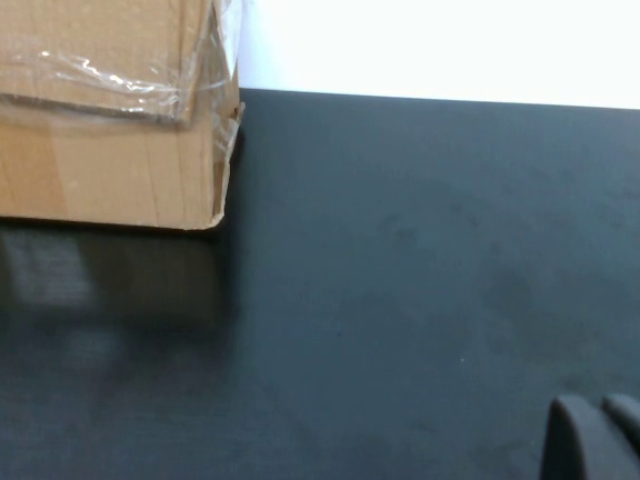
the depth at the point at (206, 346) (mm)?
Roughly 402 mm
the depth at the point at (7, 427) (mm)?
Roughly 350 mm
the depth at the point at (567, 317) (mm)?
Roughly 448 mm
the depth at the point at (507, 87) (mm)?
Roughly 666 mm
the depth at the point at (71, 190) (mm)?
Roughly 456 mm
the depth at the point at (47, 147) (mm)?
Roughly 431 mm
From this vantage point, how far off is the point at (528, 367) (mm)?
Roughly 412 mm
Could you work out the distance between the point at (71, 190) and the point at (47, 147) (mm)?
Roughly 36 mm
